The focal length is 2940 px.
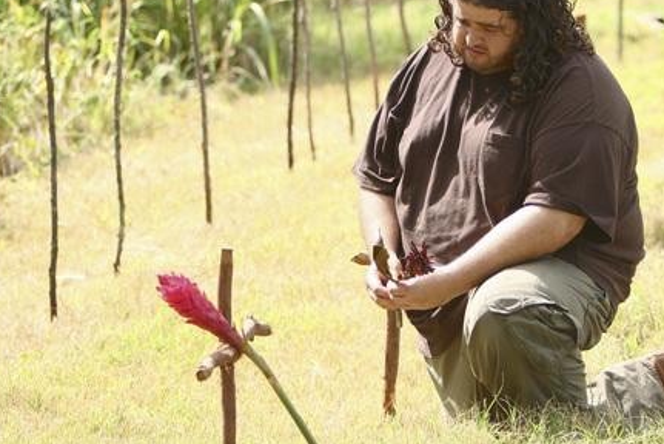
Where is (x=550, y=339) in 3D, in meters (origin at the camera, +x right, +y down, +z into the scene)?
(0.56, 0.30, 7.49)

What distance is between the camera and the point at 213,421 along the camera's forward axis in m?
8.43

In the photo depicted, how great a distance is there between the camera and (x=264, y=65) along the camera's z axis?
17245mm

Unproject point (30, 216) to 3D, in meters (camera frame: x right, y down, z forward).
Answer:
(-1.31, -0.02, 12.80)

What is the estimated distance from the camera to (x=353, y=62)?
58.1 feet

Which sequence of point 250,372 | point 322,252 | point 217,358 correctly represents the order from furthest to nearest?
point 322,252 > point 250,372 > point 217,358

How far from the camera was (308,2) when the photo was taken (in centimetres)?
1995

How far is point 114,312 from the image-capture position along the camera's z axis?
1044 cm

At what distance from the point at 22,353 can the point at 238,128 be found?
5.87 m

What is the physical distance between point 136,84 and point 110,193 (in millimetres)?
2520

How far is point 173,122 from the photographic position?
608 inches

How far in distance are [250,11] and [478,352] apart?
10.0m

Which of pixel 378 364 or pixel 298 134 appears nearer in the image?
pixel 378 364

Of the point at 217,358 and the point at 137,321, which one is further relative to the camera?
the point at 137,321

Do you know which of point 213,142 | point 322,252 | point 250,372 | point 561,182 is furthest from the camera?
point 213,142

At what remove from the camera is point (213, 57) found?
1654 cm

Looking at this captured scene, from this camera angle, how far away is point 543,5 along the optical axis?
24.8ft

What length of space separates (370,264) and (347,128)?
7.05 m

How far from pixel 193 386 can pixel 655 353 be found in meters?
1.60

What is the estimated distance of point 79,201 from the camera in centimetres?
1319

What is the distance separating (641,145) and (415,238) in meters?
5.93

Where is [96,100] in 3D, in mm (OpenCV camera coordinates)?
(-1197, -614, 14960)

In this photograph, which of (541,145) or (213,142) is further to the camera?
(213,142)
